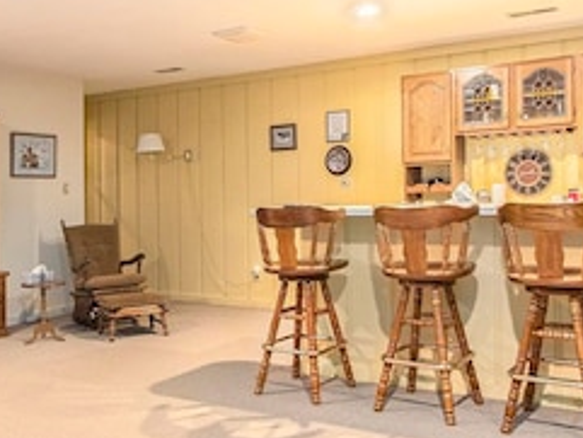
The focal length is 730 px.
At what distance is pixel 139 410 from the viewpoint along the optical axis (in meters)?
3.96

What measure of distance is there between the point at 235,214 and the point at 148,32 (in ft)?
8.51

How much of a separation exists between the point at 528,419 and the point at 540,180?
2.60m

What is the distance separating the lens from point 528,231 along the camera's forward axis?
3.68m

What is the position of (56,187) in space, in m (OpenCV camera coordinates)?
(-2.34, -0.33, 7.17)

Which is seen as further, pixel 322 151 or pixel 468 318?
pixel 322 151

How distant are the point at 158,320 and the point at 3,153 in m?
2.12

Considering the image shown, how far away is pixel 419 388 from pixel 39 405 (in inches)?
82.6

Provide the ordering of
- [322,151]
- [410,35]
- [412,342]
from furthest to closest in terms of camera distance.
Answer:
1. [322,151]
2. [410,35]
3. [412,342]

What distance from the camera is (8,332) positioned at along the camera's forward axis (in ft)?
20.4

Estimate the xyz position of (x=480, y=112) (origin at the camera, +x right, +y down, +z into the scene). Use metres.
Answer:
(1.48, -0.85, 5.79)

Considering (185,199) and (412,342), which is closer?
(412,342)

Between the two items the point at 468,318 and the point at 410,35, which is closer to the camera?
the point at 468,318

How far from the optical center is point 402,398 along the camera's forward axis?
4.10 m

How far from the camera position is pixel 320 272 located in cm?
401

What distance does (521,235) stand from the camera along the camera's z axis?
3937 millimetres

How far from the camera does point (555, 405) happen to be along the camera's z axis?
12.8 ft

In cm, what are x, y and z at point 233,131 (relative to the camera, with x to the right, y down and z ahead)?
(-61, -92, 754)

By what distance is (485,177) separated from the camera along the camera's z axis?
240 inches

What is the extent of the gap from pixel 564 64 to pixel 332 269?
107 inches

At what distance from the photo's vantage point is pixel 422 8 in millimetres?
4921

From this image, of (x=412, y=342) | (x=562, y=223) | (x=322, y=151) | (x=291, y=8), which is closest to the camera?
(x=562, y=223)

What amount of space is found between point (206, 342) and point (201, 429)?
6.77 feet
